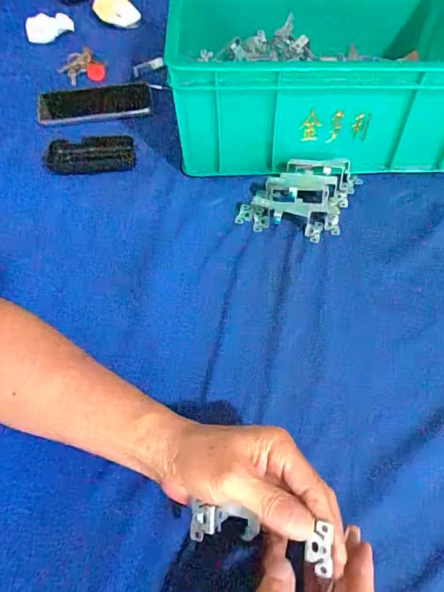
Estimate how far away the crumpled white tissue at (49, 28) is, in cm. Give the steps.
Edges: (25, 28), (74, 28)
Real size ≈ 8.5 cm
Size in the image = 74 − 25 = 49 px
Focal length ≈ 430 px
Depth = focal length × real size ÷ size in the image = 430 × 8.5 ÷ 49 = 74.6 cm
